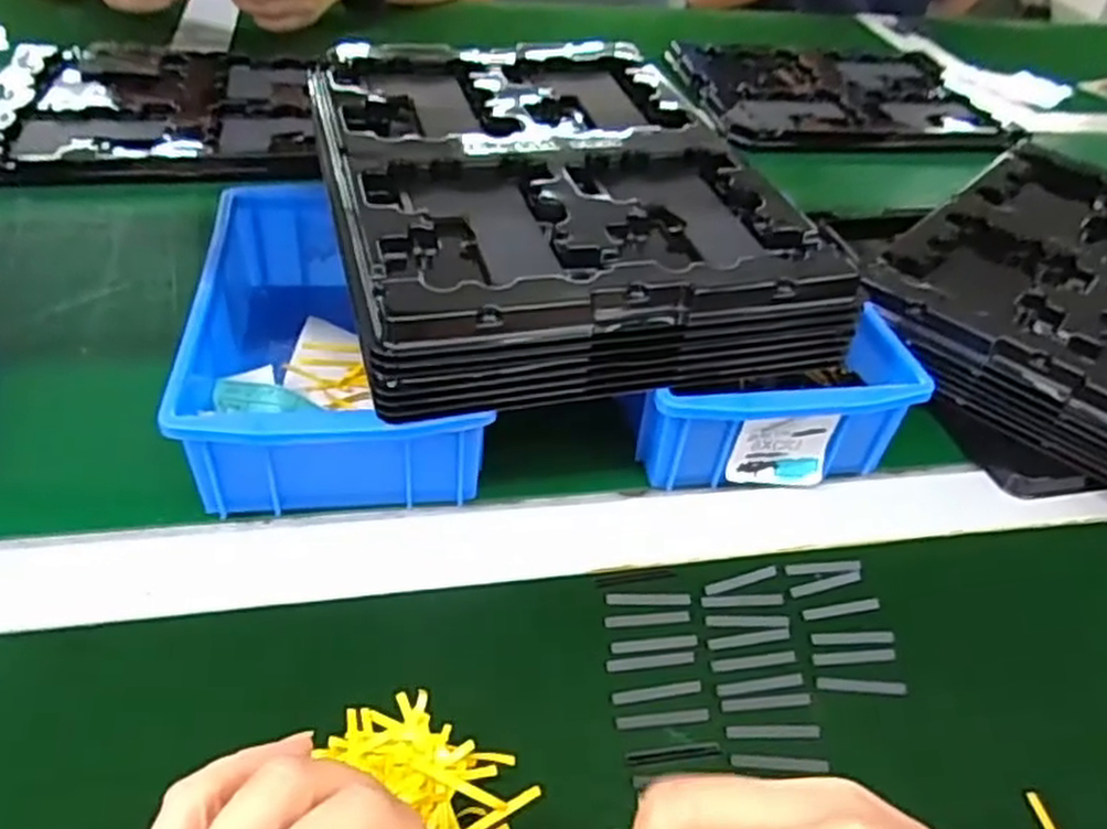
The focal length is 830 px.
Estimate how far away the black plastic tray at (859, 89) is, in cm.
81.5
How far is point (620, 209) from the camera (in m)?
0.420
